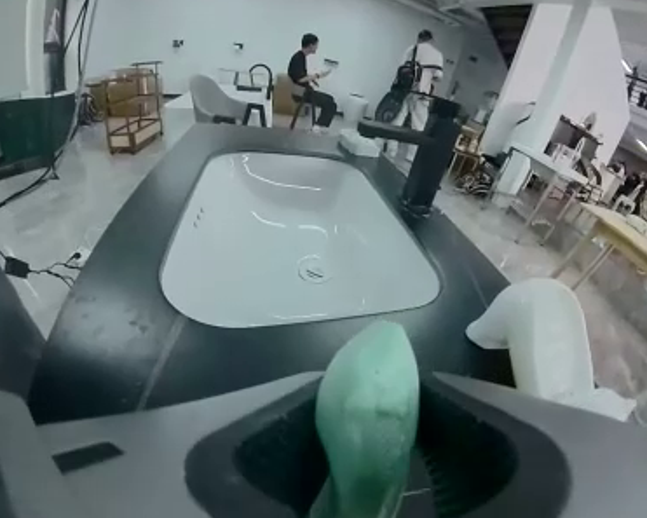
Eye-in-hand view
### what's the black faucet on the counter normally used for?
running water into the sink

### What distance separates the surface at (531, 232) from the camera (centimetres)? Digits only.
221.3

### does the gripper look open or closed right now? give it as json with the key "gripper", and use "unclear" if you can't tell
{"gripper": "unclear"}

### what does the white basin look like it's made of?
it looks like it's made of glossy white ceramic.

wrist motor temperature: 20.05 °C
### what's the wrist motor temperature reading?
20.05 °C

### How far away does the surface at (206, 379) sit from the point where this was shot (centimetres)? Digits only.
16.7

